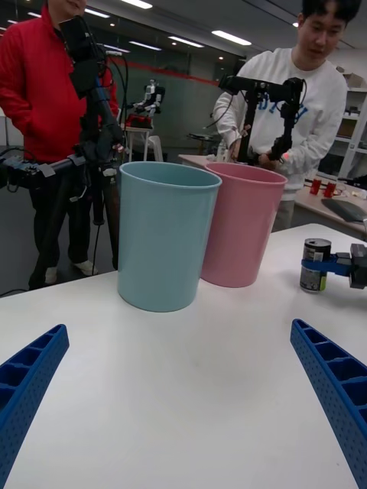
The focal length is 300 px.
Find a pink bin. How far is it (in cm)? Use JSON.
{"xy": [246, 208], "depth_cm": 50.9}
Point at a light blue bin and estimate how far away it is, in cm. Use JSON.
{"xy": [164, 223], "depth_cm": 40.6}
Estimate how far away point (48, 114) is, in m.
1.020
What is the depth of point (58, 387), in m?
0.330
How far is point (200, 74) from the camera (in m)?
5.074
